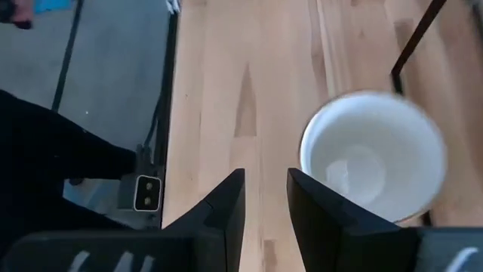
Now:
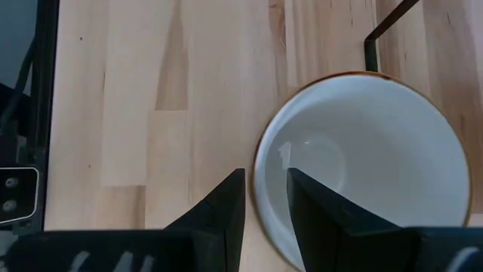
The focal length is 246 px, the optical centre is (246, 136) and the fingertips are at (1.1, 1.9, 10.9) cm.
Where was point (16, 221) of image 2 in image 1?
[149, 212]
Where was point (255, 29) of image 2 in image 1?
[302, 75]
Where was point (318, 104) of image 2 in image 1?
[343, 120]
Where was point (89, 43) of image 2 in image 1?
[191, 97]
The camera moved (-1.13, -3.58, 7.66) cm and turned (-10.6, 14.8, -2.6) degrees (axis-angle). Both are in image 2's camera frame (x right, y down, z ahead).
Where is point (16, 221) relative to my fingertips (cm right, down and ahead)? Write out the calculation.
Match in image 1: (149, 212)
Lens distortion: small
Corrected for the turn = (149, 212) rotated by (10.6, -14.8, 2.6) degrees = (68, 165)
Disparity in y = 165 − 221 = -56 px
Pixels from centre = 165 − 136 = 29 px
Depth = (focal length × move down − pixels from centre × move ahead) ÷ disparity = (246 × (-3.58) − 29 × 7.66) ÷ (-56) = (-880.68 − 222.14) ÷ (-56) = -1102.82 ÷ (-56) = 19.7 cm
Right of the camera ≈ -18.7 cm
Down from the camera ≈ 6.8 cm
Offset = (right, down, depth) − fingertips = (-18.7, 6.8, 19.7) − (1.1, 1.9, 10.9) = (-19.8, 4.9, 8.8) cm
Between the fingers? no
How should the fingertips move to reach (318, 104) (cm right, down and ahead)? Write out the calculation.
Match in image 1: (343, 120)
Lens distortion: small
Corrected for the turn = (343, 120) rotated by (10.6, -14.8, 2.6) degrees = (278, 78)
Disparity in x = 278 − 318 = -40 px
Pixels from centre = 278 − 246 = 32 px
Depth = (focal length × move right − pixels from centre × move ahead) ÷ disparity = (246 × (-1.13) − 32 × 7.66) ÷ (-40) = (-277.98 − 245.12) ÷ (-40) = -523.1 ÷ (-40) = 13.1 cm
Right of the camera = (x − centre x) × depth ÷ focal length = (318 − 246) × 13.1 ÷ 246 = 3.8 cm
Down from the camera = (y − centre y) × depth ÷ focal length = (104 − 136) × 13.1 ÷ 246 = -1.7 cm
Offset = (right, down, depth) − fingertips = (3.8, -1.7, 13.1) − (1.1, 1.9, 10.9) = (2.7, -3.6, 2.2) cm
Between the fingers? no
